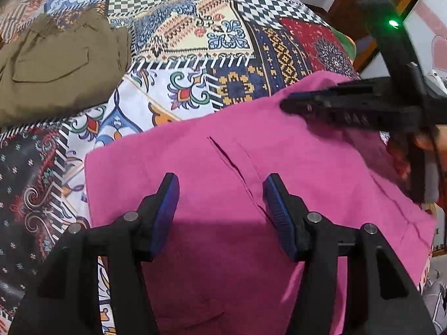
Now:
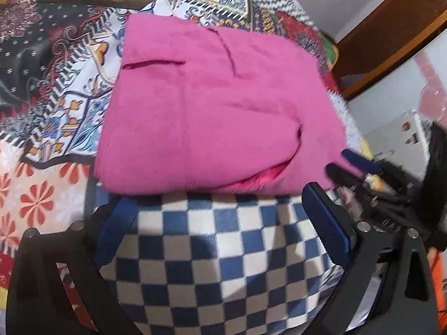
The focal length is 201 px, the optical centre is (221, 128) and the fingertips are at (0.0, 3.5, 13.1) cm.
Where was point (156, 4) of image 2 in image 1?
[120, 95]
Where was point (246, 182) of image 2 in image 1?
out of view
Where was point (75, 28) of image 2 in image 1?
[35, 188]
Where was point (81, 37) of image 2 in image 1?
[48, 193]
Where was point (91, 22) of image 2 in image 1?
[48, 168]
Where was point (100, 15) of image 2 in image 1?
[54, 149]
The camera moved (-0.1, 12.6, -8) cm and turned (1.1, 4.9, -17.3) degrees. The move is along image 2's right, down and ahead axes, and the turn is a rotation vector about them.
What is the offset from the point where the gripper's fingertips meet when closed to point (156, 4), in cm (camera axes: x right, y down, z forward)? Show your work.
Same point in image 1: (120, 95)
Lens distortion: too large to triangulate
Estimated depth ≈ 24.9 cm
Right of the camera ≈ -9.8 cm
Down from the camera ≈ -18.7 cm
Offset = (right, down, depth) − fingertips = (-9.8, -18.7, 24.9) − (0.0, 3.5, 13.1) = (-9.8, -22.2, 11.8) cm
Between the fingers? no
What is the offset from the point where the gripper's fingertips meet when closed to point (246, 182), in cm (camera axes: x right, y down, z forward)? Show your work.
Same point in image 1: out of view, so can't triangulate
Estimated depth ≈ 11.8 cm
Right of the camera = (x − centre x) × depth / focal length = (246 − 221) × 11.8 / 201 = 1.5 cm
Down from the camera = (y − centre y) × depth / focal length = (182 − 128) × 11.8 / 201 = 3.2 cm
Offset = (right, down, depth) − fingertips = (1.5, 3.2, 11.8) − (0.0, 3.5, 13.1) = (1.5, -0.3, -1.3) cm
Between the fingers? yes
